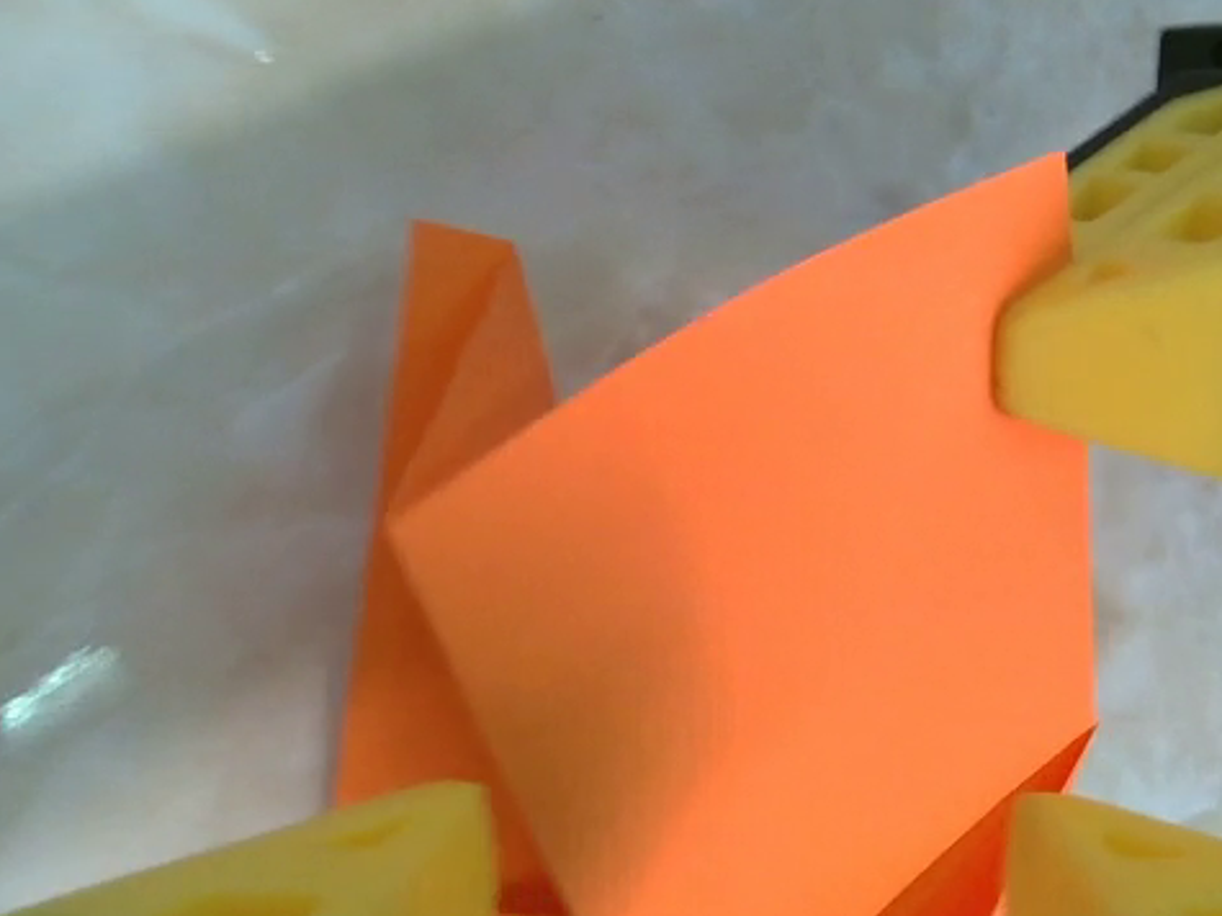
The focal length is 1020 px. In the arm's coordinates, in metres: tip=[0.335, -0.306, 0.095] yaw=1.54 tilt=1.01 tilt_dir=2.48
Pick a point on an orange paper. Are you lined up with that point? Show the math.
Orange paper: pixel (744, 626)
Spot straight below the gripper: (607, 828)
Error right in the picture ≈ 0.010 m
Error up in the picture ≈ 0.022 m
Picture right, in the arm's axes = (cos(yaw), sin(yaw)) = (cos(1.54), sin(1.54)) = (0.031, 1.000)
Picture up, in the arm's axes = (-sin(yaw), cos(yaw)) = (-1.000, 0.031)
Move = error right × picture right + error up × picture up = 0.010 × (0.031, 1.000) + 0.022 × (-1.000, 0.031) = (-0.022, 0.011) m
Target = tip + move = (0.335, -0.306) + (-0.022, 0.011) = (0.313, -0.295) m
Distance to move = √((-0.022)² + 0.011²) = 0.025 m
Lined up (within 0.02 m)? 0.025 ≥ 0.02, so no
